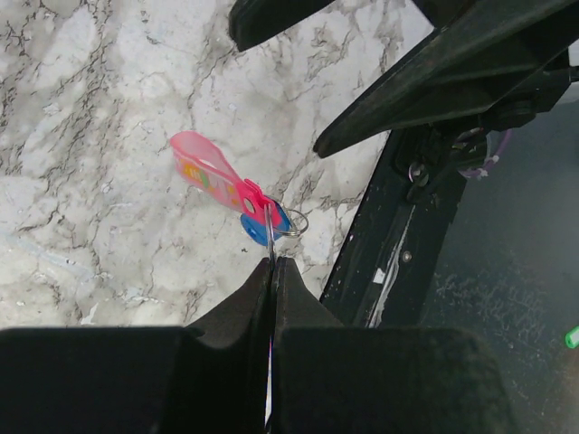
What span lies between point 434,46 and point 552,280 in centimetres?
56.8

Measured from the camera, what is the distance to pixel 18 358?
31 millimetres

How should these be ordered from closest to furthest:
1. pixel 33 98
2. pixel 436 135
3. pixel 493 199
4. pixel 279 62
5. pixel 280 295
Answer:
1. pixel 280 295
2. pixel 33 98
3. pixel 279 62
4. pixel 436 135
5. pixel 493 199

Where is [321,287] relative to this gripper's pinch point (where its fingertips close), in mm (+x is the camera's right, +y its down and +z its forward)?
(36, 46, 203)

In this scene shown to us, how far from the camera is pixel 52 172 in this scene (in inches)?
10.22

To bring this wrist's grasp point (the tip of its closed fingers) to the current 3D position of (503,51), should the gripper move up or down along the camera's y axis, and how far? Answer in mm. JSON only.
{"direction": "up", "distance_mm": 74}

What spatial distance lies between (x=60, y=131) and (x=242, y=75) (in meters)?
0.161

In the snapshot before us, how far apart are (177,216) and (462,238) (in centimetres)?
34.4

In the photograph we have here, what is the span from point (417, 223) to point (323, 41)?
0.749ft

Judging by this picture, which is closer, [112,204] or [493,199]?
[112,204]

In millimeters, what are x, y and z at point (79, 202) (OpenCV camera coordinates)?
(-162, -14, 266)

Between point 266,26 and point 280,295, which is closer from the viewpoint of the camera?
point 280,295

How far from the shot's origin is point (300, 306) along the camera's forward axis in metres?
0.090

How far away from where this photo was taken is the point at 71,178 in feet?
0.869

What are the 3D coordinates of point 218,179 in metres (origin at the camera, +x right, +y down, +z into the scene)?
(-0.034, -0.020, 0.164)

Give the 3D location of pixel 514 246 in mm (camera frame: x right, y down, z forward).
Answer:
(308, 34, 489)

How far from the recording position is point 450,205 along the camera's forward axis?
439 mm

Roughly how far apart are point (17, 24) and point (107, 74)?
6.4cm

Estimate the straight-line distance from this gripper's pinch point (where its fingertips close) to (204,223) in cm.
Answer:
17.2

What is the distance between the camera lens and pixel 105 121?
0.278 m

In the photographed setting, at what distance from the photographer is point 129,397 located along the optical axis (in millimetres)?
29

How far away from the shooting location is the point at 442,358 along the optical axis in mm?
31

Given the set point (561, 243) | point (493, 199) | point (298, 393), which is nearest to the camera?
point (298, 393)

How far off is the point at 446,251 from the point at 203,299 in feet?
0.965

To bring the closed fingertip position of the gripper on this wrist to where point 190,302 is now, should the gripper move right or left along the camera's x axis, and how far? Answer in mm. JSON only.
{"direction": "left", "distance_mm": 78}

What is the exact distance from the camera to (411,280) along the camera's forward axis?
40.2cm

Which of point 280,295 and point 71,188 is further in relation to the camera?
point 71,188
